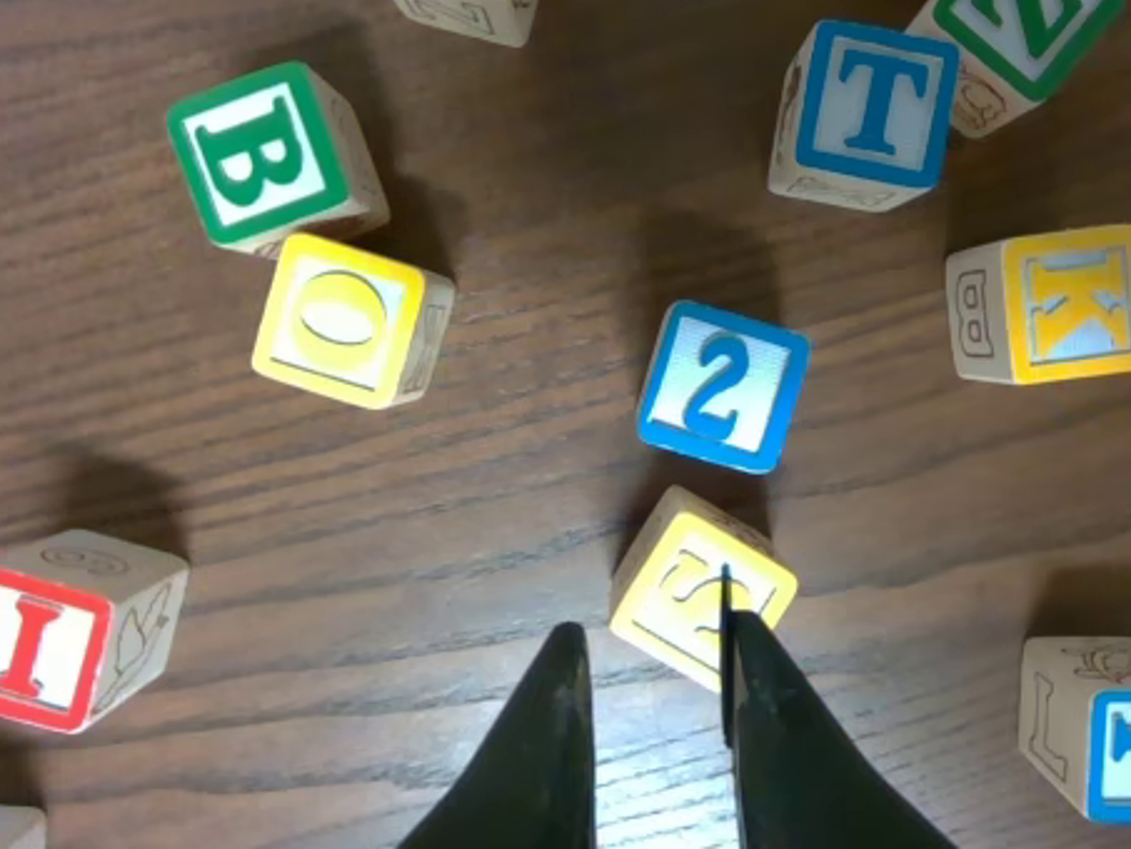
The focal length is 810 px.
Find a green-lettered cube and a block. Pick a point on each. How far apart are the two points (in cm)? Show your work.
Green-lettered cube: pixel (1027, 3), depth ≈ 16.2 cm
Block: pixel (265, 138), depth ≈ 16.0 cm
Difference across the image ≈ 15.5 cm
Depth difference = 16.2 − 16.0 = 0.2 cm
Straight-line distance = √(difference across the image² + depth difference²) = √(15.5² + 0.2²) = 15.5 cm
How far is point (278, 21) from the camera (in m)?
0.189
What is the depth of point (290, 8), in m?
0.188
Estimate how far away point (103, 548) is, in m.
0.187
